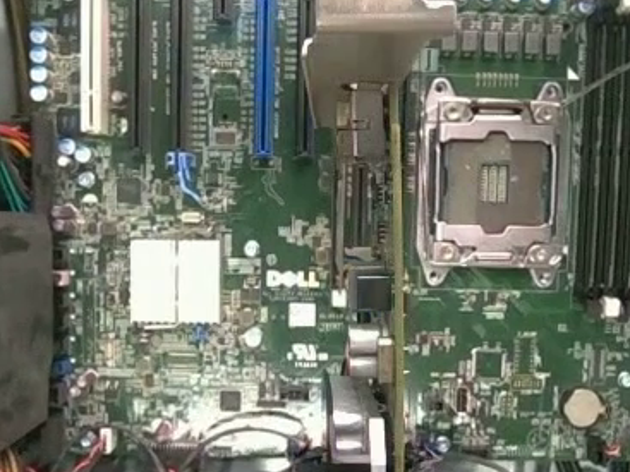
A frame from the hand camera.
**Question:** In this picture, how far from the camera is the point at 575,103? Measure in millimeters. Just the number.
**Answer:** 340

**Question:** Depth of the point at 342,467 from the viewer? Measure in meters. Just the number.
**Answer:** 0.128

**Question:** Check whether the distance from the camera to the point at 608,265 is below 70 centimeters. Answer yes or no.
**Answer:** Yes

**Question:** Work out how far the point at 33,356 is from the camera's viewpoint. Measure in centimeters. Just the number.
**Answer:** 29.7

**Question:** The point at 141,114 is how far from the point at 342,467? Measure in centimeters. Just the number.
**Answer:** 25.1

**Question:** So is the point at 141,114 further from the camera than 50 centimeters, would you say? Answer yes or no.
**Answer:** No

